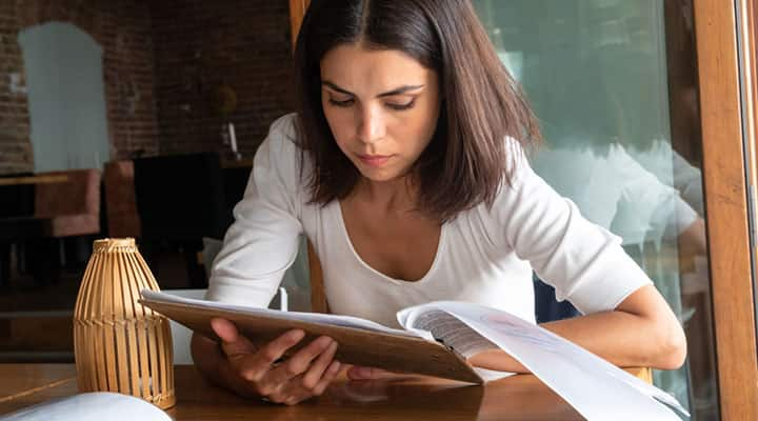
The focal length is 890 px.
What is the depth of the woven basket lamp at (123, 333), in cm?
84.5
